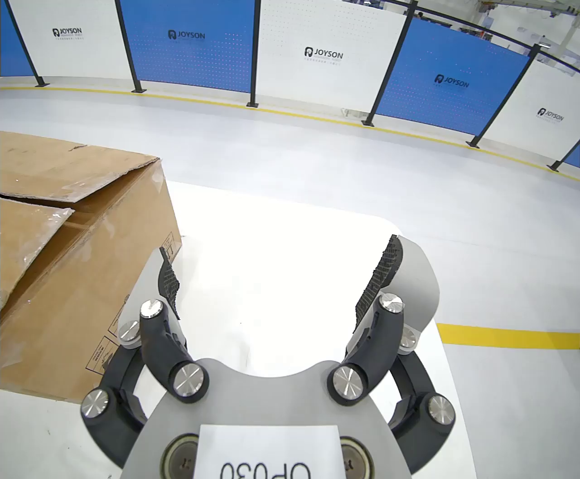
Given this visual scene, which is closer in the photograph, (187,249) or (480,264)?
(187,249)

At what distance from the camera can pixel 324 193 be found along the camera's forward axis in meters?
1.579

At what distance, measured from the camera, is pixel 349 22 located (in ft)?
6.572

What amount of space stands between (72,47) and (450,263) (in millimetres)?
4254

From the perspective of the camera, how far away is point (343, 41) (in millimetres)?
2120

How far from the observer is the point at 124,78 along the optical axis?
2.534m

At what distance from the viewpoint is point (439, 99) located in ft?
7.743

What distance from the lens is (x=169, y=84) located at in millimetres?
2553

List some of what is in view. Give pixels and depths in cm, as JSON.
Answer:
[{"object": "box", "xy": [68, 254], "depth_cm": 16.0}]

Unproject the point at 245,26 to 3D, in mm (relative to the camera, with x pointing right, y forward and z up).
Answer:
(-311, 2103, 2056)

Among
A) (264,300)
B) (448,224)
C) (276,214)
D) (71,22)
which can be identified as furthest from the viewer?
(71,22)

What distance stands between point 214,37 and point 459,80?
8.873 ft

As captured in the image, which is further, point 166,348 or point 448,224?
point 448,224

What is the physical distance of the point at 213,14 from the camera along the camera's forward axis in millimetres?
2047

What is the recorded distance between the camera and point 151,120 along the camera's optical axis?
2087mm

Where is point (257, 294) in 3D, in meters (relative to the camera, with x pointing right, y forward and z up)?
(-0.032, 0.328, -0.097)

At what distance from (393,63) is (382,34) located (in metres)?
0.309

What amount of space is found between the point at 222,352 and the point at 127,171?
0.770 feet
